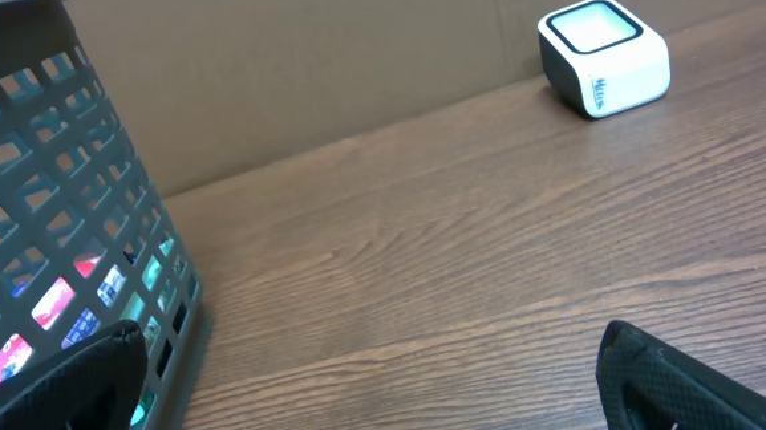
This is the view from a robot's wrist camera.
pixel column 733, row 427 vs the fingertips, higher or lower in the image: lower
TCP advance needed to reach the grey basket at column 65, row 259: 123mm
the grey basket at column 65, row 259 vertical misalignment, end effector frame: down 63mm
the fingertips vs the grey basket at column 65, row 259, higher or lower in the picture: lower
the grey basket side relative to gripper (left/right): left
